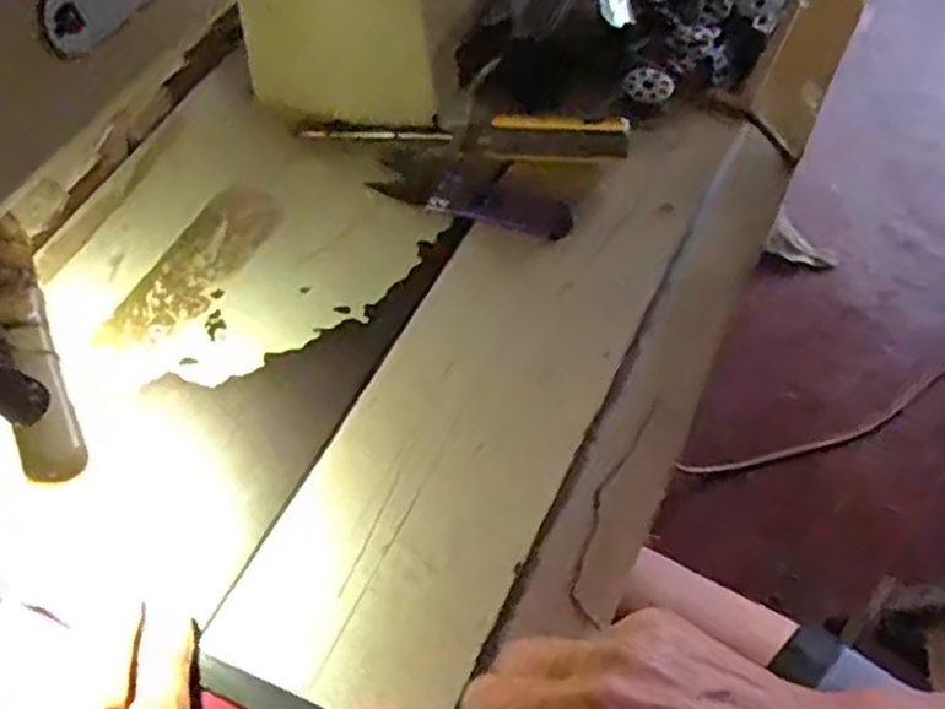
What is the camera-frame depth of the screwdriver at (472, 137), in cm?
43.6
